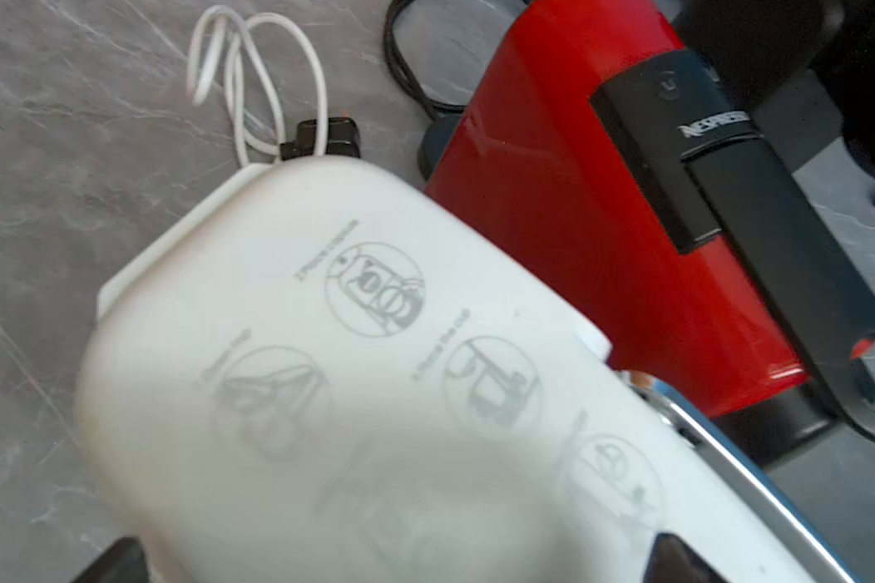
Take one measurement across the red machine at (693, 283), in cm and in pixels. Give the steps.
True size: about 20.1 cm
Edge pixels: (500, 47), (817, 436)
Size in pixels = sqrt((817 - 500)^2 + (436 - 47)^2) = 502 px
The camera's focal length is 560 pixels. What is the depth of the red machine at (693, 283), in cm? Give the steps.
Depth = focal length * true size / size in pixels = 560 * 20.1 / 502 = 22.4 cm
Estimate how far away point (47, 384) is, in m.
0.324
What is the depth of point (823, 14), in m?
0.290
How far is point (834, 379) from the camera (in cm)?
18.5
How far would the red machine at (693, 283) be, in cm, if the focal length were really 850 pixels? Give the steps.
Depth = focal length * true size / size in pixels = 850 * 20.1 / 502 = 34.0 cm
